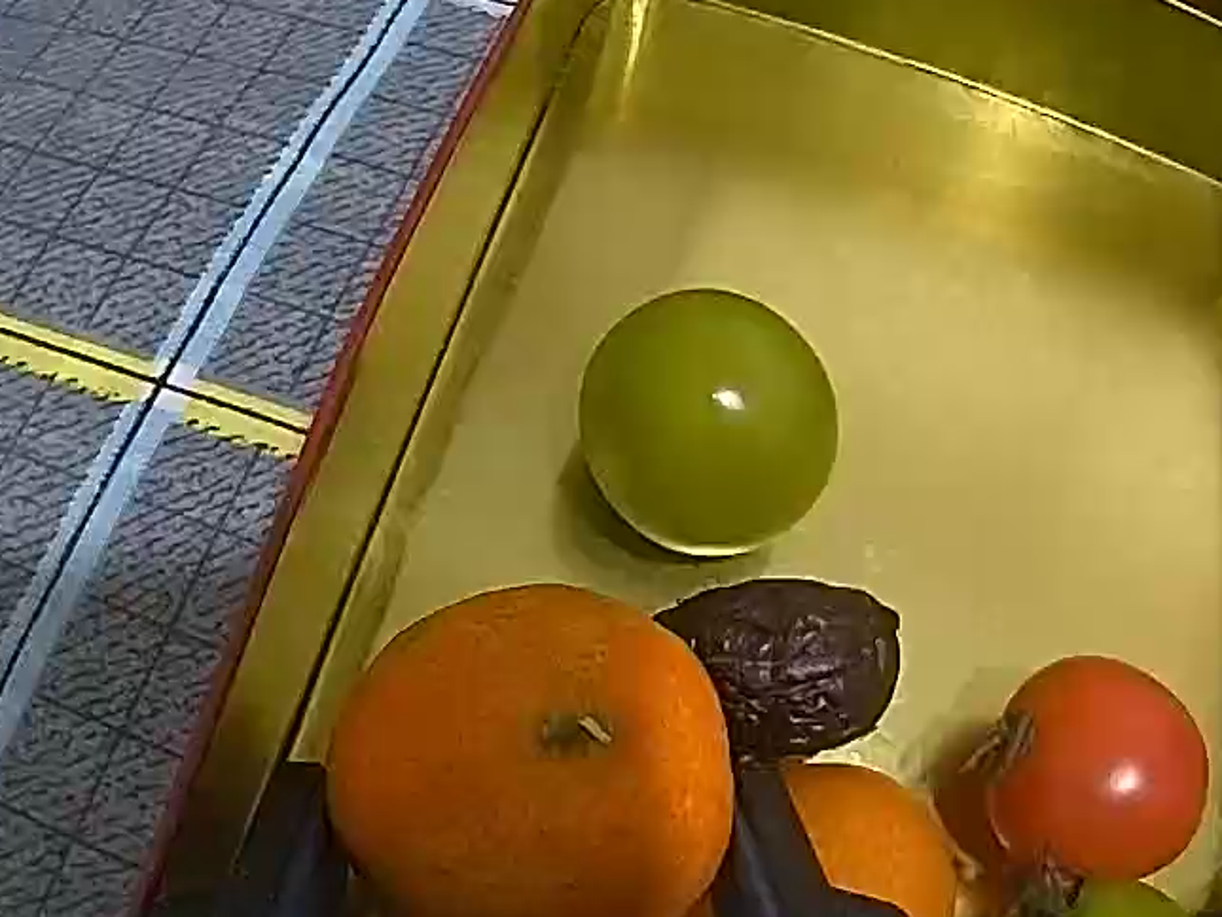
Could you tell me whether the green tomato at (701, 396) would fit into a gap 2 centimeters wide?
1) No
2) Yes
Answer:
1) No
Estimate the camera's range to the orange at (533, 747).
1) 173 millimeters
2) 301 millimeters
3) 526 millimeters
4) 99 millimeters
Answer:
4) 99 millimeters
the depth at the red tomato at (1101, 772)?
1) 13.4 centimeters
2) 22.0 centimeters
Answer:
1) 13.4 centimeters
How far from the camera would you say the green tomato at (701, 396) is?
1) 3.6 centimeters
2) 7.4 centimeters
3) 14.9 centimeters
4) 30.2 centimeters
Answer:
3) 14.9 centimeters
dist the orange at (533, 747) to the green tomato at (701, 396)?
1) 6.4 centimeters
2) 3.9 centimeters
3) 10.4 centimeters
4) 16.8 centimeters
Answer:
1) 6.4 centimeters
